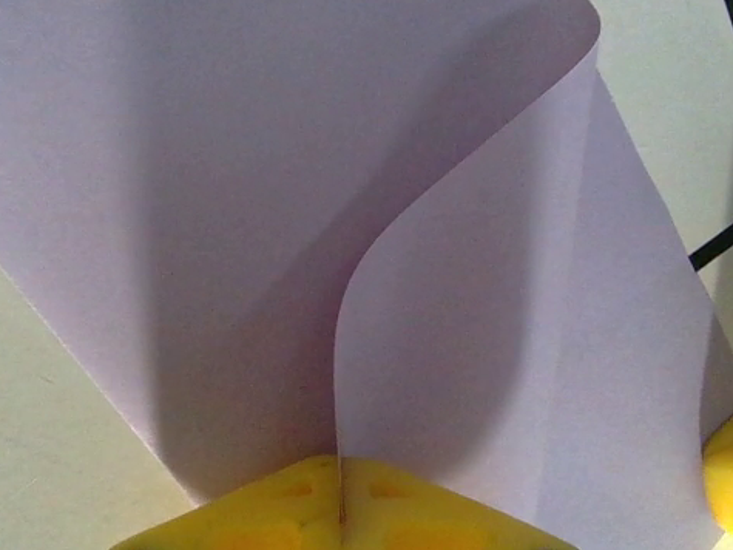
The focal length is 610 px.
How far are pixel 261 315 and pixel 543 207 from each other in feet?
0.173

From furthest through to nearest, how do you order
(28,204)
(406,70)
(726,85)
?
(726,85) → (406,70) → (28,204)

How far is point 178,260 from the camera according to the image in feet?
0.276

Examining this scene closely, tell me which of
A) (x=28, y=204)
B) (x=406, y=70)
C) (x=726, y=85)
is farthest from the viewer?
(x=726, y=85)

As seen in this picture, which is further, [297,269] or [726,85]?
[726,85]

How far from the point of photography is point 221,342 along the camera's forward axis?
8.7cm

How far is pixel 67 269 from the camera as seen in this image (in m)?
0.078

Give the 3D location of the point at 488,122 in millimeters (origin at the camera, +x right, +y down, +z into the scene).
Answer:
(20, -25, 103)

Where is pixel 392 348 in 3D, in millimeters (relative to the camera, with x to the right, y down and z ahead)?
(4, 12, 98)

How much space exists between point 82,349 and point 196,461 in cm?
2.3

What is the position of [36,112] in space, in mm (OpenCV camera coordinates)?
(-43, -21, 76)

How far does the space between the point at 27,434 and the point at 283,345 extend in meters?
0.037

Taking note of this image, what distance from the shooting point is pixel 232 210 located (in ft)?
0.285

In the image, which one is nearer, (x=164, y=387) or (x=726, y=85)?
(x=164, y=387)

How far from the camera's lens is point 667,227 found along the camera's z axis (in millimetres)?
121

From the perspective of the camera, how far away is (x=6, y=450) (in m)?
0.077

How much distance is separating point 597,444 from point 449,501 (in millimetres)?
50

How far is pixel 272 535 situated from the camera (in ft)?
0.235

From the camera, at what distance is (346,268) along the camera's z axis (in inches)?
3.72

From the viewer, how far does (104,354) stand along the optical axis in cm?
8.1

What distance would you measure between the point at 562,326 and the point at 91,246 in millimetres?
79

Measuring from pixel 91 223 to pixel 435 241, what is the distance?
0.052 m
